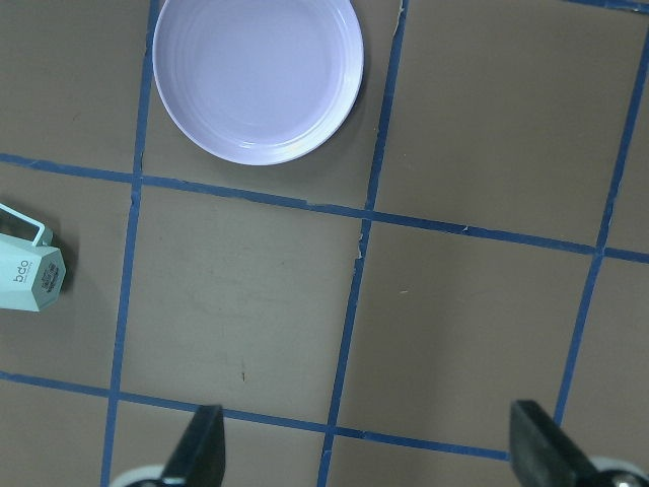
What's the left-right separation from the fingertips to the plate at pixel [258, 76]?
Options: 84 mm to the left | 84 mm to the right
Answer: 84 mm to the left
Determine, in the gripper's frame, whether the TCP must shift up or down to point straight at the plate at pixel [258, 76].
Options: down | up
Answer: up
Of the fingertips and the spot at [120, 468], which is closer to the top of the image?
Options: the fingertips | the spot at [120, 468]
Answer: the fingertips
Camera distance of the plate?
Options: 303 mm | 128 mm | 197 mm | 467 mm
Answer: 467 mm
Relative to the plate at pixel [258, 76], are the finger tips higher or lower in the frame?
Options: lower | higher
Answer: lower
